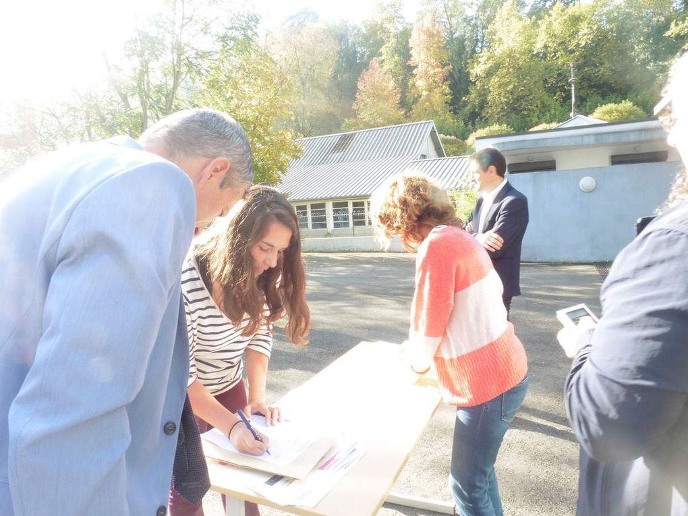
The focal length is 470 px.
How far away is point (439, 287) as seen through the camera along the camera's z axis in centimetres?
175

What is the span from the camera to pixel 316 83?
46531mm

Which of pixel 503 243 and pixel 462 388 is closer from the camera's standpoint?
pixel 462 388

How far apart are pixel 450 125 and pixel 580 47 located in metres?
12.1

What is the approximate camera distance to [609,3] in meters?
38.1

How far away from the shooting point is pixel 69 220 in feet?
2.32

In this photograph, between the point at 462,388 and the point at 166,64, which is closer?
the point at 462,388

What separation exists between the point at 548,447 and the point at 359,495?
246 centimetres

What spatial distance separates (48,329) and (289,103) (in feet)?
43.4

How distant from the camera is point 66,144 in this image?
11891 millimetres

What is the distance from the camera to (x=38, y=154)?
11.9 meters

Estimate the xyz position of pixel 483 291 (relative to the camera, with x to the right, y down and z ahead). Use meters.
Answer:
(0.54, 0.13, 1.82)

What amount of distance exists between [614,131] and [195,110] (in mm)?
14001

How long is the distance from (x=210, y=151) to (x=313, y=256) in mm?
18310

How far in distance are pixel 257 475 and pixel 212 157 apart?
98cm

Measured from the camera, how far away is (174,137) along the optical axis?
1.14 metres

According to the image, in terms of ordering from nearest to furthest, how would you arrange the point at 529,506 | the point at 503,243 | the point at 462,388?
the point at 462,388 → the point at 529,506 → the point at 503,243

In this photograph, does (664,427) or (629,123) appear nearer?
(664,427)

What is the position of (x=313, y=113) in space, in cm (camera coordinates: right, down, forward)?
(-293, -1409, 4578)

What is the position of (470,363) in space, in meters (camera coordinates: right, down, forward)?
(0.49, 0.41, 1.82)

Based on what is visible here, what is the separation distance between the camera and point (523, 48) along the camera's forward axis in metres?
39.1

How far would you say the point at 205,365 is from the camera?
77.3 inches

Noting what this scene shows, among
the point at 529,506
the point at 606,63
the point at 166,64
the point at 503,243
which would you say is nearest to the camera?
the point at 529,506
